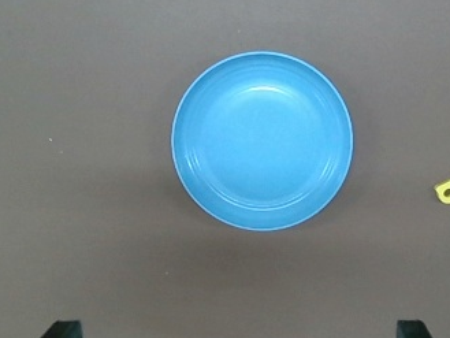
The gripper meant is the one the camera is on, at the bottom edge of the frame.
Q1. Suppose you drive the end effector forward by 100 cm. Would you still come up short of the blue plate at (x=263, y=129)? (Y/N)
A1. N

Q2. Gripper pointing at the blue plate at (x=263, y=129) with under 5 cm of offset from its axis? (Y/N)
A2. Y

